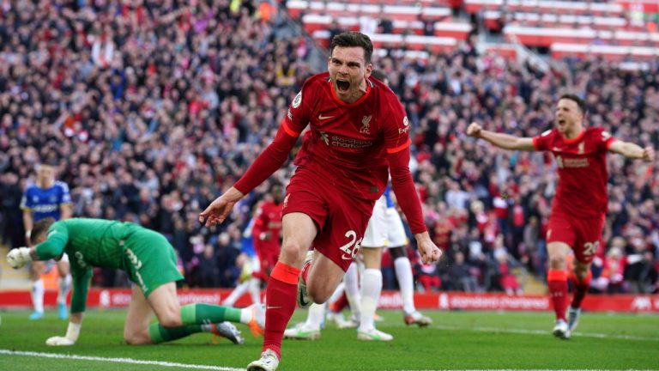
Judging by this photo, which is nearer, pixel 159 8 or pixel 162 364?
pixel 162 364

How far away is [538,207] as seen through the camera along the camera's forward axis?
27531 mm

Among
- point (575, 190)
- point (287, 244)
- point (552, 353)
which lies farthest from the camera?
point (575, 190)

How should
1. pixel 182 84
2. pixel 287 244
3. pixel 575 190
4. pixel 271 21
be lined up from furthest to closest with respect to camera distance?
1. pixel 271 21
2. pixel 182 84
3. pixel 575 190
4. pixel 287 244

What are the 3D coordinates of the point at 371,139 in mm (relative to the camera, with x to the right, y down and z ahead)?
(346, -374, 8094)

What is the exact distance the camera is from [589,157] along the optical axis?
12.8 meters

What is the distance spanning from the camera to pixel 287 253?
7.71m

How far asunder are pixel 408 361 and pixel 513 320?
977cm

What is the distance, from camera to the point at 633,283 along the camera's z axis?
2747 cm

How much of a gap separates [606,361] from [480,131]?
350cm

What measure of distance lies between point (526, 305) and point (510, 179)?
492cm

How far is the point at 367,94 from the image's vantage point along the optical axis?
315 inches

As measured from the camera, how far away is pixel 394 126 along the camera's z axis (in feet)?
26.1

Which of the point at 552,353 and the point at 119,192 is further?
the point at 119,192

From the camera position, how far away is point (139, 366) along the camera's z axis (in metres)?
8.55

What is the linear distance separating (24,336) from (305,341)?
3.50 m

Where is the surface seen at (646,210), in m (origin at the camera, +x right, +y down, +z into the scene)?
(9.25, 0.74, 28.95)

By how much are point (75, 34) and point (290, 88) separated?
6.35 metres

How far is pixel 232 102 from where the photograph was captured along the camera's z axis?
27.7m

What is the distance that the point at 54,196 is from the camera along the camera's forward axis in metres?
17.0

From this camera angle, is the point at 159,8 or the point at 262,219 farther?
the point at 159,8

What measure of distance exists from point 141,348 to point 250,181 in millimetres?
3455

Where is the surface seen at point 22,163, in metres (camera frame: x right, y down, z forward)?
(-7.04, -0.50, 22.78)
